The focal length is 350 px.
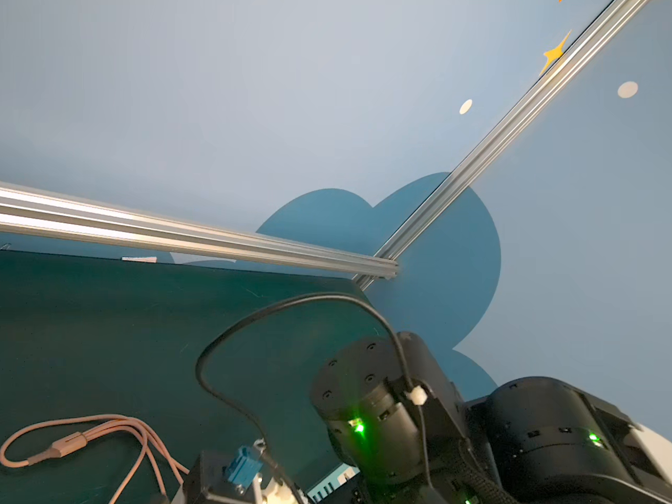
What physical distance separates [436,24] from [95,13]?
0.399 meters

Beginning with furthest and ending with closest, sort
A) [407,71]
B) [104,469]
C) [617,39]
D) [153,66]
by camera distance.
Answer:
[617,39] → [407,71] → [153,66] → [104,469]

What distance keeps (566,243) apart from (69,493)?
31.58 inches

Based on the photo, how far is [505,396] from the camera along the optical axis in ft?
0.678

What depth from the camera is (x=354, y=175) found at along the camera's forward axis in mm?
620

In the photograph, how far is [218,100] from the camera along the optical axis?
1.312 feet

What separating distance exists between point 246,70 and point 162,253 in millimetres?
240

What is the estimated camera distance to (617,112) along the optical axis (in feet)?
2.255

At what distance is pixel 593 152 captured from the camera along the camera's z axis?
69.9 centimetres

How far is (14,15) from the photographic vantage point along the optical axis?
10.21 inches

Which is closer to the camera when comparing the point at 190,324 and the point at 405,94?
the point at 190,324

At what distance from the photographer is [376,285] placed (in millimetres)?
885

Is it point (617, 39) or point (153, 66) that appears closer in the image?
point (153, 66)

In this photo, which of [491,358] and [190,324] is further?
[491,358]

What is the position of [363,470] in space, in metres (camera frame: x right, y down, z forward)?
(0.014, 0.106, 0.174)

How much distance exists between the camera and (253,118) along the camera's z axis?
440 millimetres

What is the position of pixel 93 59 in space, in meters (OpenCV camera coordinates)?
(-0.215, -0.158, 0.306)

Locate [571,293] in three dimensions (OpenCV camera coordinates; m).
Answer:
(0.424, 0.077, 0.696)

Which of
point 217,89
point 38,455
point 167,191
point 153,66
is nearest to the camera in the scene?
point 38,455

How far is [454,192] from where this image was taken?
0.793 metres

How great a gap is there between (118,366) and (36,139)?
0.711 ft

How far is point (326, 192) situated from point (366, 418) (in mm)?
476

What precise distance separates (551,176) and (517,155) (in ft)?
0.232
